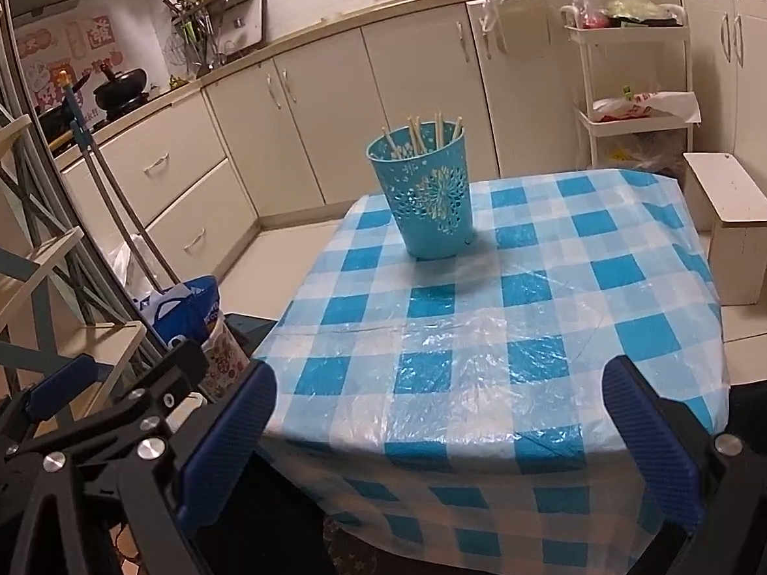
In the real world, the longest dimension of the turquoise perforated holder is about 21 cm.
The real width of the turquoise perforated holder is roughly 11 cm.
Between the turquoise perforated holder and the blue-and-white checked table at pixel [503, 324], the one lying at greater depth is the turquoise perforated holder.
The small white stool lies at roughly 70 cm from the camera.
